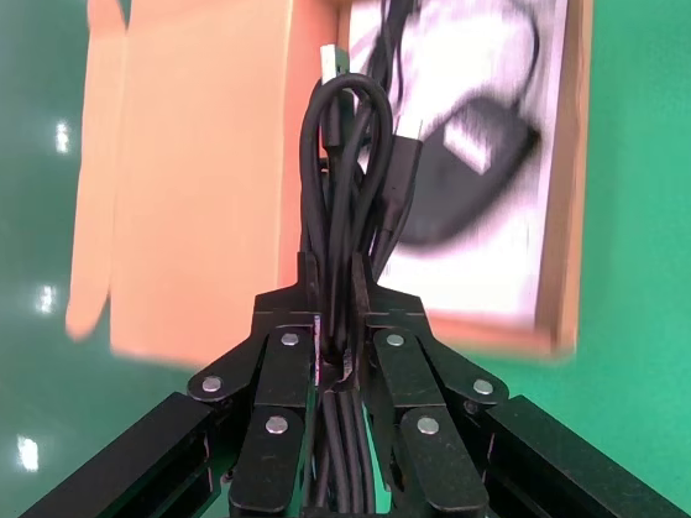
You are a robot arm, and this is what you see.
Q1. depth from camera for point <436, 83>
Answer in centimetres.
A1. approximately 32.5 cm

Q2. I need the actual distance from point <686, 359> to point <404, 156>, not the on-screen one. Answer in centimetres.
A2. approximately 19.6 cm

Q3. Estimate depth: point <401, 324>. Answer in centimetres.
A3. approximately 13.3 cm

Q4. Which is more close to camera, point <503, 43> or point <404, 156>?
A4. point <404, 156>

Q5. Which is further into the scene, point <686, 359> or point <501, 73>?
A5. point <501, 73>

